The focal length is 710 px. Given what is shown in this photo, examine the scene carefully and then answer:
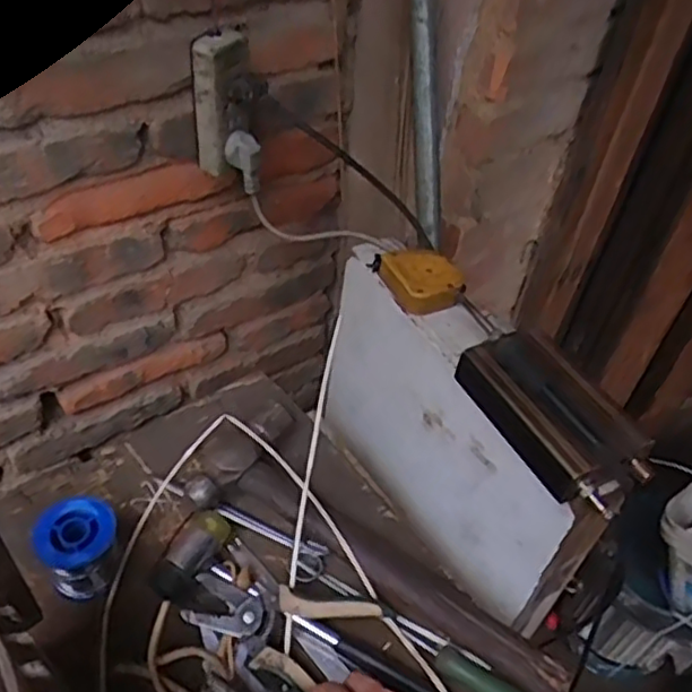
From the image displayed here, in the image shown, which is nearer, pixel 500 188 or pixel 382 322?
pixel 382 322

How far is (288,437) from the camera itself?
690mm

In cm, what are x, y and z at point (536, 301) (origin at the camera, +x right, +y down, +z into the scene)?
(25.8, -6.1, 96.1)

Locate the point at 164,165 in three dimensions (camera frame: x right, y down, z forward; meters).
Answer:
(-0.192, -0.191, 0.751)

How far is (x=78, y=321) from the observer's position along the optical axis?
81.9 centimetres

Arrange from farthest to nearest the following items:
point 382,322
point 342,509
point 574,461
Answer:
point 382,322 → point 342,509 → point 574,461

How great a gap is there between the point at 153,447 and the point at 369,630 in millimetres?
275

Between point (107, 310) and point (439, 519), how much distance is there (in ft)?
1.462

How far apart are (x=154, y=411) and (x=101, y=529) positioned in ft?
1.336

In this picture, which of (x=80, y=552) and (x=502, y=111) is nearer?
(x=80, y=552)

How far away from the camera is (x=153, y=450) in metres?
0.695

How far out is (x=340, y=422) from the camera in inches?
34.74

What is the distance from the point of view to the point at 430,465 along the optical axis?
72.7 centimetres

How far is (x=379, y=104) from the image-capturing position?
0.813 metres

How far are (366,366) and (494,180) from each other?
0.256m

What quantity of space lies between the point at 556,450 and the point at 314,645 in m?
0.246

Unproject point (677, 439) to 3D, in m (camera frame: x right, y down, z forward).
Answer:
(0.494, 0.139, 1.054)

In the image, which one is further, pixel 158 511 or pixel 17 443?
pixel 17 443

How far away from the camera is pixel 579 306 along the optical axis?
0.992m

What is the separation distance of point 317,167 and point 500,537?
48.3cm

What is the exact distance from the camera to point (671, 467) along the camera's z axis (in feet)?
3.230

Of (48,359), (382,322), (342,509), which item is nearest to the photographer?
(342,509)

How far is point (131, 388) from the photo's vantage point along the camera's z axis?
92.4 cm
